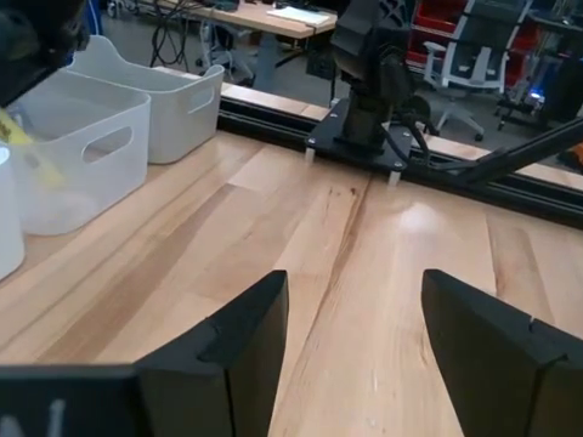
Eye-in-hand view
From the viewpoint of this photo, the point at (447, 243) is 37.3cm away.
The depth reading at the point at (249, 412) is 7.0cm.
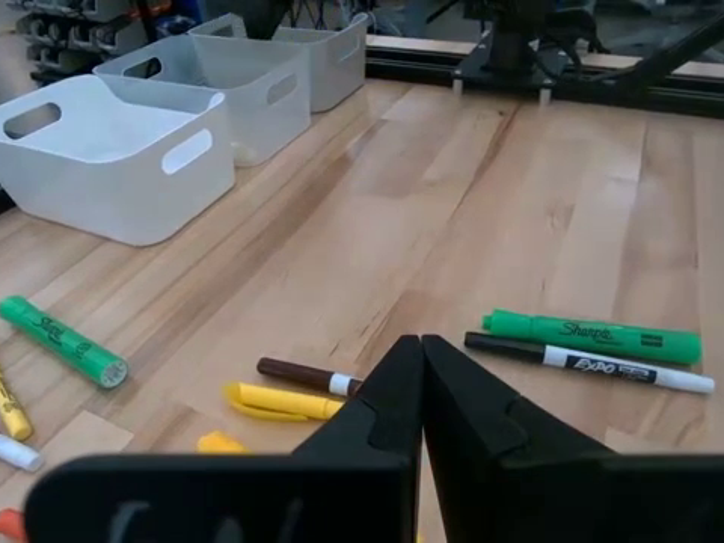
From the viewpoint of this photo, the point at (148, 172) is 37.0cm away.
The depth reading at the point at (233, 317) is 33.4cm.
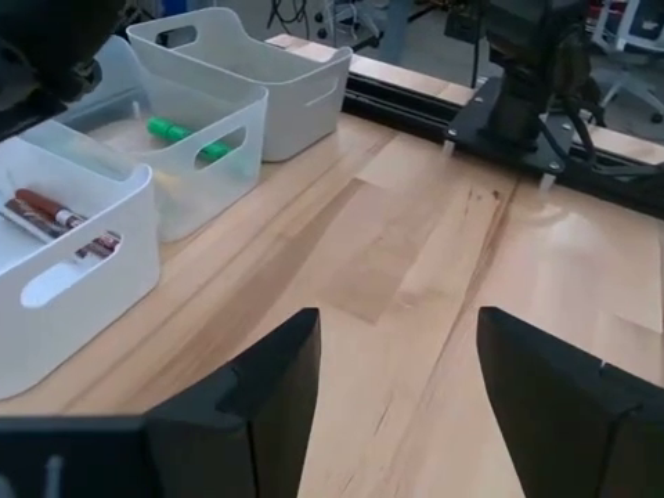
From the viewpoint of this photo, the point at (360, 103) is 52.0cm away.
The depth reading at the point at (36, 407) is 24.5cm.
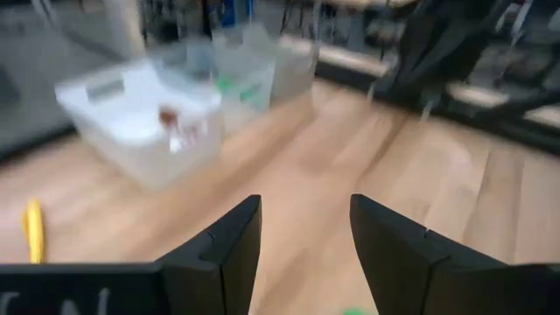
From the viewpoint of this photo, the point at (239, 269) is 7.2cm away.
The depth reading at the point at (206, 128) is 38.9cm.
